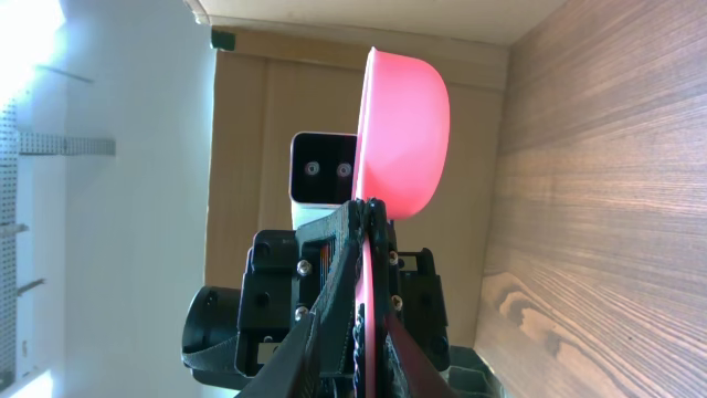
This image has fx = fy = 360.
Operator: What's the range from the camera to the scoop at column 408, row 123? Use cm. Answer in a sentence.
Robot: The camera sees the scoop at column 408, row 123 at a depth of 13.4cm.
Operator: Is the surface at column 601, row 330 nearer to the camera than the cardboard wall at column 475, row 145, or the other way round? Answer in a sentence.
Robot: Comparing the cardboard wall at column 475, row 145 with the surface at column 601, row 330, the nearer to the camera is the surface at column 601, row 330.
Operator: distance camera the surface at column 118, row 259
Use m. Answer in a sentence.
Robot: The surface at column 118, row 259 has a depth from the camera of 1.818m.
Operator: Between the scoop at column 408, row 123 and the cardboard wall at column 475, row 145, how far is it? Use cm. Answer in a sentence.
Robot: Measured point to point, the cardboard wall at column 475, row 145 and the scoop at column 408, row 123 are 82.8cm apart.
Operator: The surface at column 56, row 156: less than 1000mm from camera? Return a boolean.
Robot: False
